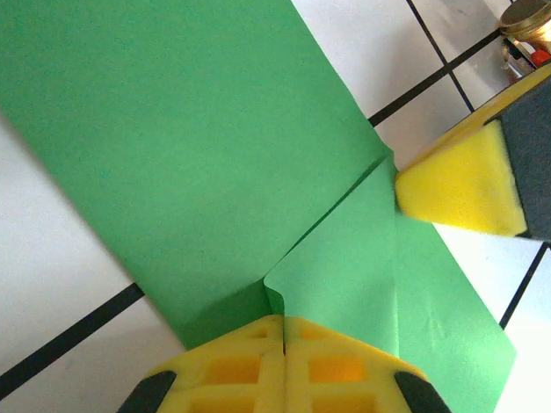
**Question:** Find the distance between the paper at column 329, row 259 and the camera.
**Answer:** 10.8 cm, roughly.

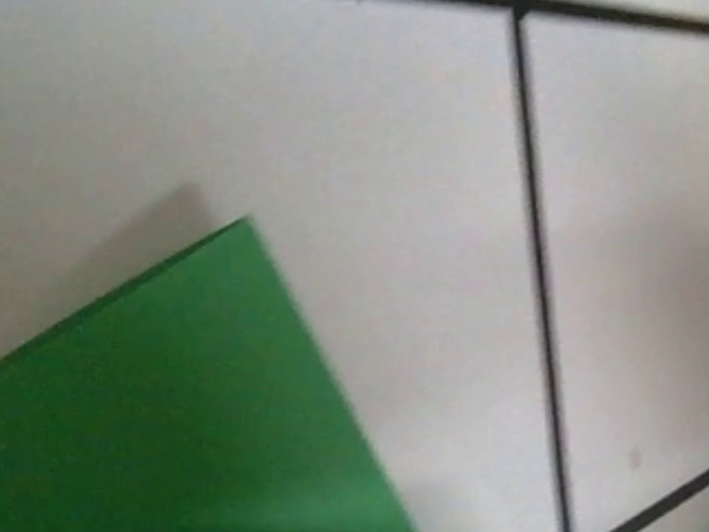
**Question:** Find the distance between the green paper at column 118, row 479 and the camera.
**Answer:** 9.7 cm, roughly.

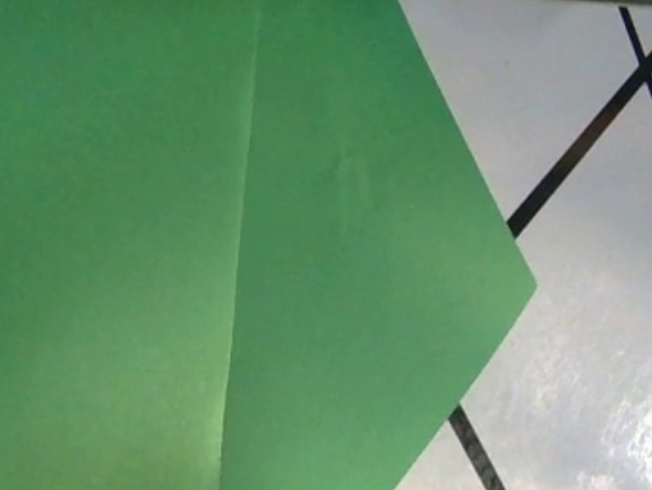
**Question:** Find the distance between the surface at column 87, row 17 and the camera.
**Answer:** 8.6 cm, roughly.

